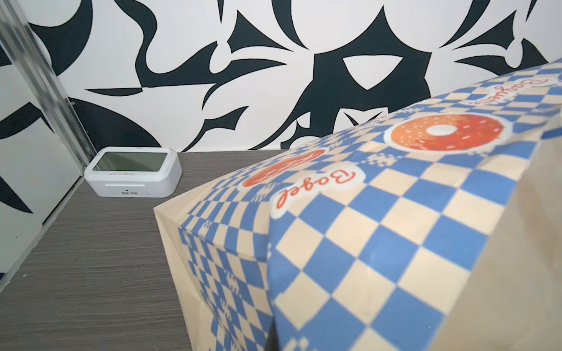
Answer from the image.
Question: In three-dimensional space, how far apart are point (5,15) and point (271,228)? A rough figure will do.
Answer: ~580mm

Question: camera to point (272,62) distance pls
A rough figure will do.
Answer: ~486mm

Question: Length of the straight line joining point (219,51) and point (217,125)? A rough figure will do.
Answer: ~141mm

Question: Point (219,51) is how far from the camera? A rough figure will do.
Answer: ~470mm

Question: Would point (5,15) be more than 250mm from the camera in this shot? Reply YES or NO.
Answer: YES

